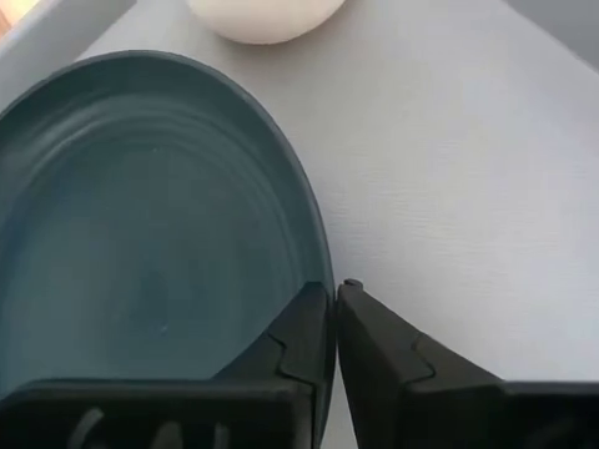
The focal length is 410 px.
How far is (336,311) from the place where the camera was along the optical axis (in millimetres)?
100

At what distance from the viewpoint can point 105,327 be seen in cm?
14.6

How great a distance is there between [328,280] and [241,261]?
3.2cm

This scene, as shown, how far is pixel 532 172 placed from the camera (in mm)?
142

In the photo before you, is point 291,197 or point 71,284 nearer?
point 291,197

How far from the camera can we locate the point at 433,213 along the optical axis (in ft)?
0.481

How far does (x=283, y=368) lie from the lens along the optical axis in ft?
0.202

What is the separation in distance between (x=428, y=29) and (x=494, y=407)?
15.8 centimetres

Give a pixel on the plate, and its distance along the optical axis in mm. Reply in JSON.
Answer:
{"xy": [126, 237], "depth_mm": 149}

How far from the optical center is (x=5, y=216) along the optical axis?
15.9 centimetres

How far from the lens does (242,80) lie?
17.7 centimetres

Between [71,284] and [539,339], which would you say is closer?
[539,339]

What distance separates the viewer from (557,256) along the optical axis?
13.5 centimetres

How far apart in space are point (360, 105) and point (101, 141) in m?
0.101

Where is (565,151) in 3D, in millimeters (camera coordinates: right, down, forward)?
(91, -25, 141)

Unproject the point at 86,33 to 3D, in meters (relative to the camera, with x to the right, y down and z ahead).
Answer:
(-0.107, -0.097, 0.202)
